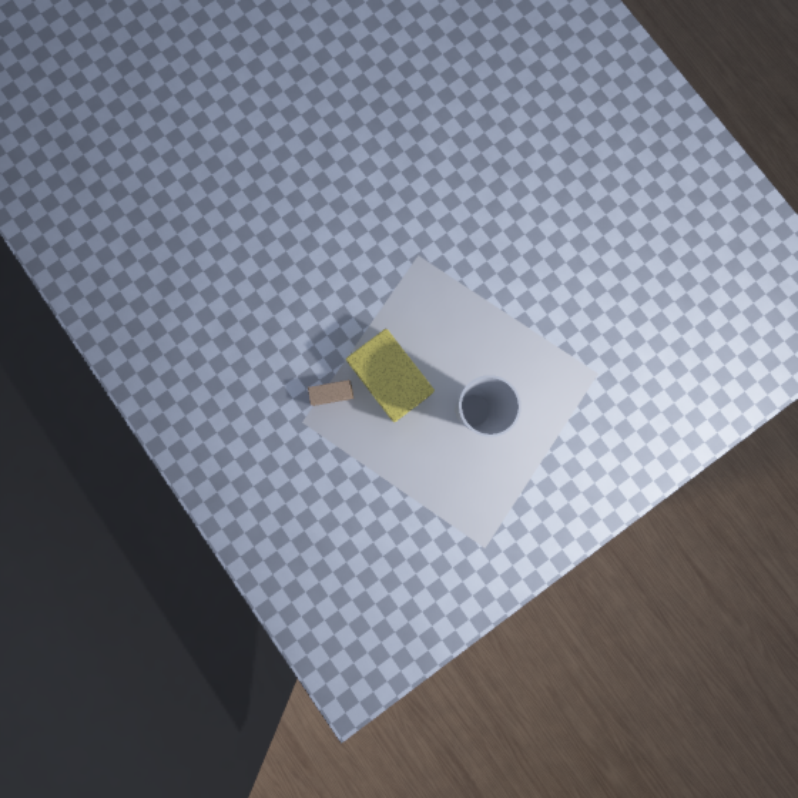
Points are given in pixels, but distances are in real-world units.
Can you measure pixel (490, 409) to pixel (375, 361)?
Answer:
169 millimeters
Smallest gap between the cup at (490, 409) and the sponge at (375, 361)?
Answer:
33 millimeters
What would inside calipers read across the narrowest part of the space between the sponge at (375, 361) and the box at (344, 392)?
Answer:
12 millimeters
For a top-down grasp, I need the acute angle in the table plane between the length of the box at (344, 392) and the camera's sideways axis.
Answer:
10 degrees
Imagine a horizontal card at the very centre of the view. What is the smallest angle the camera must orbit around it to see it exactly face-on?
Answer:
4 degrees
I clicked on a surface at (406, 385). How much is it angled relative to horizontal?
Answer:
0 degrees
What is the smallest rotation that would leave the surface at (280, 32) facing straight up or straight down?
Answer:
0 degrees
